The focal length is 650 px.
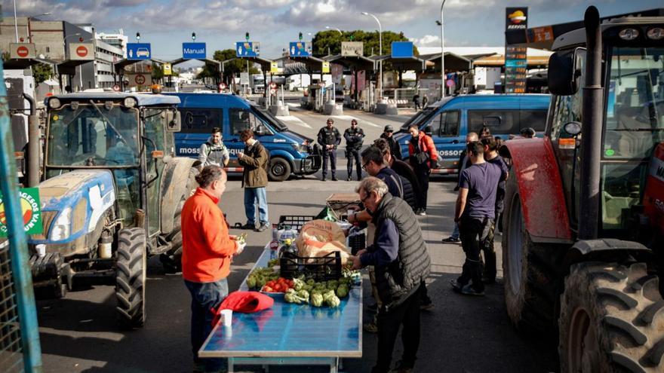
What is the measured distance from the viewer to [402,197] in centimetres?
676

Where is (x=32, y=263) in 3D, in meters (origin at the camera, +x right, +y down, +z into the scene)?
(-2.78, 0.71, 6.02)

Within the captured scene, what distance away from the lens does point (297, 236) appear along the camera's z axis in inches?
277

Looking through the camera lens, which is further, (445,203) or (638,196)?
(445,203)

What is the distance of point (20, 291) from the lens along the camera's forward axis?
9.78 ft

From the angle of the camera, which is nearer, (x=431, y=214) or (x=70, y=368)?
(x=70, y=368)

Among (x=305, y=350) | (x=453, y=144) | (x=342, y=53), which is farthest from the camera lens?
(x=342, y=53)

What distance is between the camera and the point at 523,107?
17391 mm

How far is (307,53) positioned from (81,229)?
148ft

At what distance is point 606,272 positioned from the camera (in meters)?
3.88

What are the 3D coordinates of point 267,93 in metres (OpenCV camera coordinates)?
(-5.09, -7.32, 51.22)

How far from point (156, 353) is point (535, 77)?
149ft

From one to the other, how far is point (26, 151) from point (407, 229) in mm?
4478

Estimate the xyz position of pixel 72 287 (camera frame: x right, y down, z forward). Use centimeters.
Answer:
(-254, 99, 633)

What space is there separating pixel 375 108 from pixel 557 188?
138ft

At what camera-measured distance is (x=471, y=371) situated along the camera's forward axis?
5.77 m

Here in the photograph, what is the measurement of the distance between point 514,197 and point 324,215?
2.20m

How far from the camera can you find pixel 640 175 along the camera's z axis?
4.92m

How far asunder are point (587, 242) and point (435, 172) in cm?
1339

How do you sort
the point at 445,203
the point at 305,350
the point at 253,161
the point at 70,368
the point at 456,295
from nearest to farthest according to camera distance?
the point at 305,350 → the point at 70,368 → the point at 456,295 → the point at 253,161 → the point at 445,203

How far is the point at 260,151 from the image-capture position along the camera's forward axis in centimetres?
1173

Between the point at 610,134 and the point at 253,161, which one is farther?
the point at 253,161

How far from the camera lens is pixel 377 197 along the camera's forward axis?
5.25 m
